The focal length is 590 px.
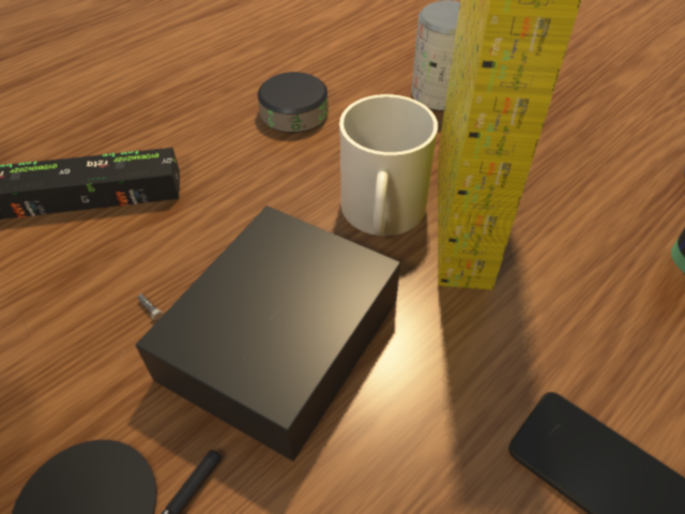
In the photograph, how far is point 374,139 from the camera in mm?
621

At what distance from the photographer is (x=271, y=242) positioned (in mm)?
524

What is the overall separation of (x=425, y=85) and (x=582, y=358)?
0.380m

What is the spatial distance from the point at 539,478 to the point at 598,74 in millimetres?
579

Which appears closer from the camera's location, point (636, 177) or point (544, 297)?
point (544, 297)

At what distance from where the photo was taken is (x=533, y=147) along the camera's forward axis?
0.428 m

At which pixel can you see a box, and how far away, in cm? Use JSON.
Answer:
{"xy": [273, 328], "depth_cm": 46.5}

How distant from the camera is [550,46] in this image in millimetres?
368

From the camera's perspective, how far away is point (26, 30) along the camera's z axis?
87.4 cm

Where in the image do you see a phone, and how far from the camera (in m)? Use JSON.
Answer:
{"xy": [600, 465], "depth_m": 0.441}

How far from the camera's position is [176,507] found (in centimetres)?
42.3

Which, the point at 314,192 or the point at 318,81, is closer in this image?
the point at 314,192

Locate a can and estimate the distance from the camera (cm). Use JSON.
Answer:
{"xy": [293, 102], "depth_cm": 69.7}

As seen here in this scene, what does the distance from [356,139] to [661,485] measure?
1.330ft

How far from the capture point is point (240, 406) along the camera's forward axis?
42.8 centimetres

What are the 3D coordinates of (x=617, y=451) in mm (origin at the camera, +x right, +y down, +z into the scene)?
(210, 149, 448)

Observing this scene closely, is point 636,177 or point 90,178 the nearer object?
point 90,178

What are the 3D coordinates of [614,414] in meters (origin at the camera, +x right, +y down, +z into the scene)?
(0.222, 0.129, 0.476)

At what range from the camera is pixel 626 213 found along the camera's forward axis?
62.4 centimetres

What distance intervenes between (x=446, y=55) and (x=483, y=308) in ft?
1.022
